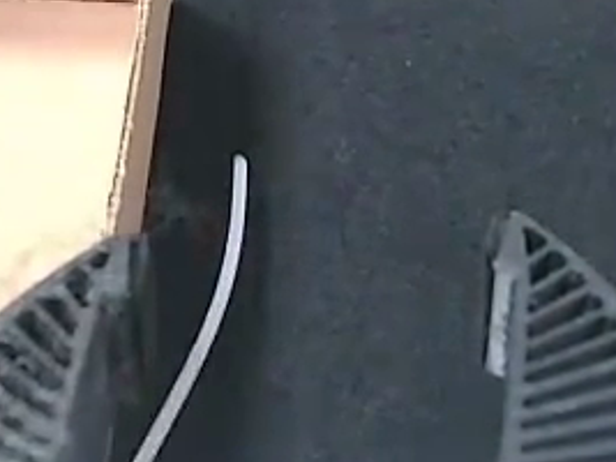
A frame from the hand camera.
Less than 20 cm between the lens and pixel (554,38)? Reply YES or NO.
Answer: NO.
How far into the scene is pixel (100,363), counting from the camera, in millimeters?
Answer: 114 mm.
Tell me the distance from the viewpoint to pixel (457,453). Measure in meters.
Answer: 0.271 m.
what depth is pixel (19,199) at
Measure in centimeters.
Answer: 30.8 cm.
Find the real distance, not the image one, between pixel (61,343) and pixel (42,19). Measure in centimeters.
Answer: 25.5 cm.
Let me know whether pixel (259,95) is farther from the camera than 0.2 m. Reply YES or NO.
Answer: YES.
